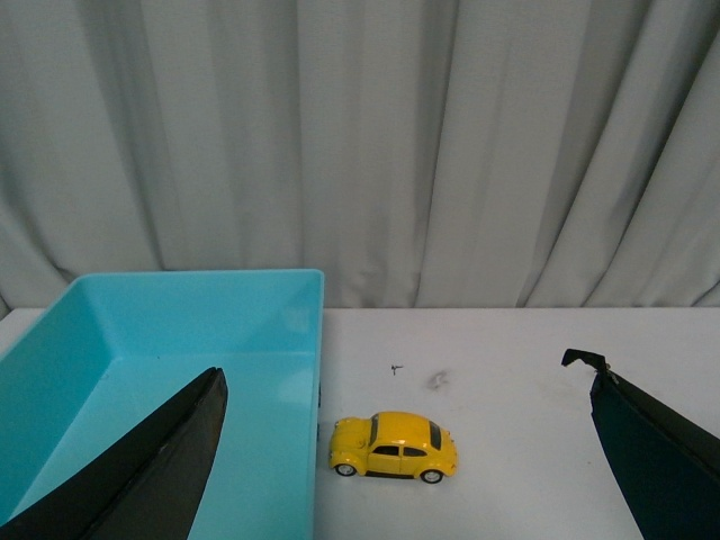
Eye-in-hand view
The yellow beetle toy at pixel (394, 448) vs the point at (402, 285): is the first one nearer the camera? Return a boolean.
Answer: True
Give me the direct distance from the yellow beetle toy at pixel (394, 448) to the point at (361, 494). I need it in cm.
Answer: 5cm.
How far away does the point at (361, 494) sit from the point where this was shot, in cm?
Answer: 36cm.
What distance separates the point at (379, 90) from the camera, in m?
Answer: 0.40m.
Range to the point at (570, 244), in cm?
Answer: 52cm.
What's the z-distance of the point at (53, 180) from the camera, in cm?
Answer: 45cm.
